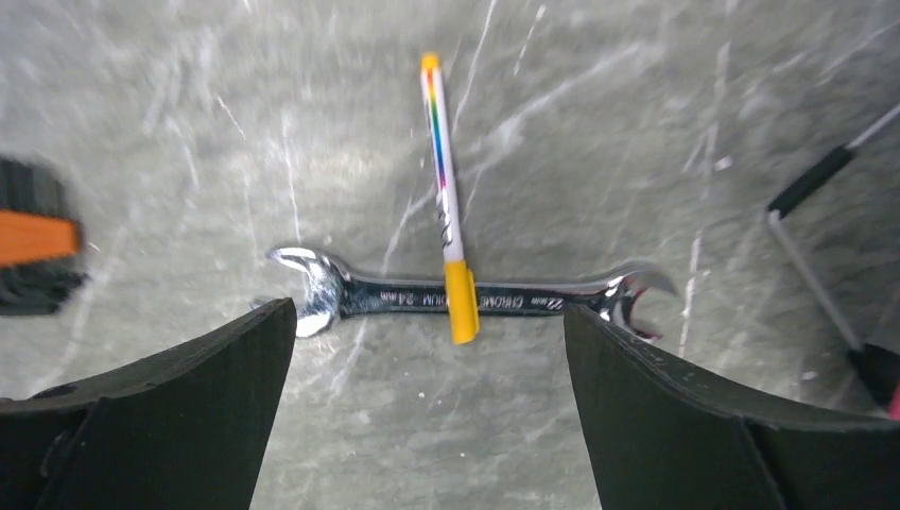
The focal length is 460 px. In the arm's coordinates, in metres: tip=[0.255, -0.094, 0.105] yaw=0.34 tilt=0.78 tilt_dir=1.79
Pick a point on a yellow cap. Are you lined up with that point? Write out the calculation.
Yellow cap: pixel (457, 275)
Spot straight below the gripper: (417, 270)
Offset right in the image ~ 0.020 m
Offset up in the image ~ -0.001 m
Image right, in the arm's axes = (cos(yaw), sin(yaw)) = (cos(0.34), sin(0.34)) = (0.943, 0.333)
Image up, in the arm's axes = (-sin(yaw), cos(yaw)) = (-0.333, 0.943)
Move = offset right * image right + offset up * image up = 0.020 * (0.943, 0.333) + (-0.001) * (-0.333, 0.943) = (0.019, 0.006) m
Target = tip + move = (0.255, -0.094) + (0.019, 0.006) = (0.274, -0.088) m
Length of the move = sqrt(0.019**2 + 0.006**2) = 0.01992 m
Lined up (within 0.02 m)? 0.01992 < 0.02, so yes
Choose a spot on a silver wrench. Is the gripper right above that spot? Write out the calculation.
Silver wrench: pixel (345, 294)
Spot straight below the gripper: (417, 270)
Offset right in the image ~ -0.037 m
Offset up in the image ~ -0.012 m
Image right, in the arm's axes = (cos(yaw), sin(yaw)) = (cos(0.34), sin(0.34)) = (0.943, 0.333)
Image up, in the arm's axes = (-sin(yaw), cos(yaw)) = (-0.333, 0.943)
Move = offset right * image right + offset up * image up = -0.037 * (0.943, 0.333) + (-0.012) * (-0.333, 0.943) = (-0.031, -0.024) m
Target = tip + move = (0.255, -0.094) + (-0.031, -0.024) = (0.224, -0.118) m
Length of the move = sqrt((-0.031)**2 + (-0.024)**2) = 0.039 m
Lined up (within 0.02 m)? 0.039 >= 0.02, so no
